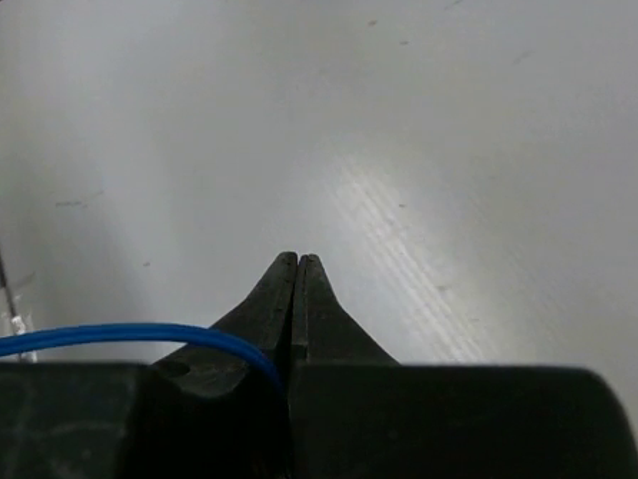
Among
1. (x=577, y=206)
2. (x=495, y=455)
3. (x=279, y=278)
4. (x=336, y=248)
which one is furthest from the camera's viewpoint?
(x=336, y=248)

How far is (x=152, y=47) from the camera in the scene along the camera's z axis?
44.1 cm

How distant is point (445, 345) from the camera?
0.999ft

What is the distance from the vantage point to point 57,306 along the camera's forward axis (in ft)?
1.263

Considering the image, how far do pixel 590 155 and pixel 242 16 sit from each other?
10.67 inches

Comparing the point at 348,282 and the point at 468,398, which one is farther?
the point at 348,282

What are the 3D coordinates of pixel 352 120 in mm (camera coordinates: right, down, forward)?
(22, -78, 366)

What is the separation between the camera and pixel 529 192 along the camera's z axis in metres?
0.317

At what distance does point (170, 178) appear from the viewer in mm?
393

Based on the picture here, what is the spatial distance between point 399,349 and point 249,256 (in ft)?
0.360

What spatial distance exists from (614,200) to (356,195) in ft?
0.474

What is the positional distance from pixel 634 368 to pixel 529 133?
0.139m

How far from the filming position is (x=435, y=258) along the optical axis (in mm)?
321

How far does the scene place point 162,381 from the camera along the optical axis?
3.9 centimetres

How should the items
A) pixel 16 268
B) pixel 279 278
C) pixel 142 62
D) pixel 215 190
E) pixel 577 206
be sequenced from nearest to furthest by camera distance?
pixel 279 278
pixel 577 206
pixel 215 190
pixel 16 268
pixel 142 62

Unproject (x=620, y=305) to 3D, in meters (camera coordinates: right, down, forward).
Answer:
(0.153, 0.033, 0.286)

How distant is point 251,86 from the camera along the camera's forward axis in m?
0.399

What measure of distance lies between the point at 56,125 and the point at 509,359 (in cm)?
37.7

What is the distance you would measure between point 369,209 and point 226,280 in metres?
0.100

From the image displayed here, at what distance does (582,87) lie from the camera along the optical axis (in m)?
0.328

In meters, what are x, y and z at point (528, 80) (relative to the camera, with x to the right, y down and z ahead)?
(0.129, -0.098, 0.339)

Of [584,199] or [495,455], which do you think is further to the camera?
[584,199]
